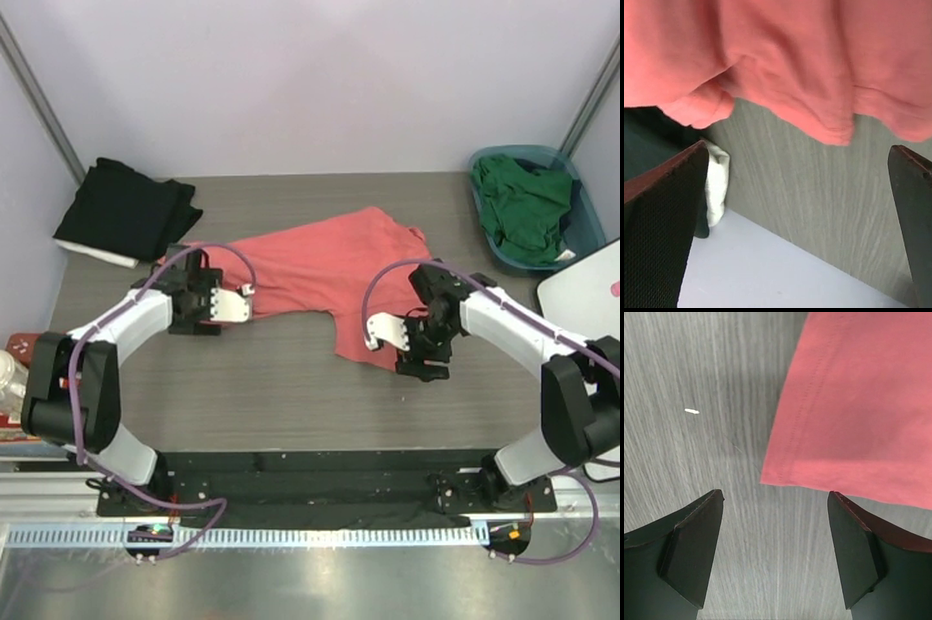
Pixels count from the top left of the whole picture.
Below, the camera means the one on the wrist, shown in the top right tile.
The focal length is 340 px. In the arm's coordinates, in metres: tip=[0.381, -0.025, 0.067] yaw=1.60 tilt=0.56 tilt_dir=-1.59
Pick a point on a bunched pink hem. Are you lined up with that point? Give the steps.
Bunched pink hem: pixel (748, 9)
Spot straight below the gripper: (842, 94)
Error right in the image ≈ -0.050 m
Error up in the image ≈ 0.034 m
Image right, in the arm's axes = (cos(yaw), sin(yaw)) = (cos(1.60), sin(1.60)) = (-0.029, 1.000)
Image up, in the arm's axes = (-sin(yaw), cos(yaw)) = (-1.000, -0.029)
Move = error right · image right + error up · image up = -0.050 · (-0.029, 1.000) + 0.034 · (-1.000, -0.029) = (-0.033, -0.051) m
New position = tip + move = (0.381, -0.025) + (-0.033, -0.051) = (0.348, -0.076) m
Distance to move = √((-0.033)² + (-0.051)²) = 0.061 m
Lined up (within 0.02 m)? 0.061 ≥ 0.02, so no
